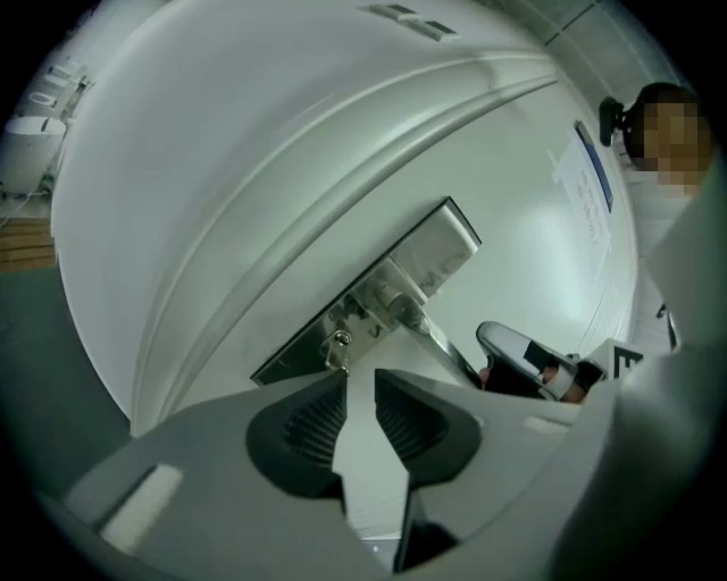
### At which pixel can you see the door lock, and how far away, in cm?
(382, 284), 17 centimeters

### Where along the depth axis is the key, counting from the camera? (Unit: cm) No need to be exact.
18 centimeters

